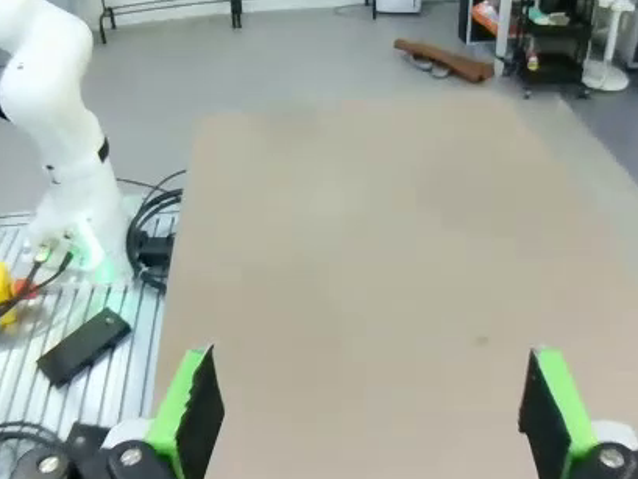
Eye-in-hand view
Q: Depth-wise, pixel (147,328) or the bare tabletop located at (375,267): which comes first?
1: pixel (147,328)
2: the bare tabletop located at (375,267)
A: 2: the bare tabletop located at (375,267)
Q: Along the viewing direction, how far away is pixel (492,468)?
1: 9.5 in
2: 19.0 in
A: 2: 19.0 in
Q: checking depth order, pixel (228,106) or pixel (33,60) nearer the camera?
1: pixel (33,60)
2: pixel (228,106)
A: 1: pixel (33,60)
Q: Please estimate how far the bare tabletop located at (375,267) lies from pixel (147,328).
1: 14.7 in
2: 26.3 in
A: 1: 14.7 in
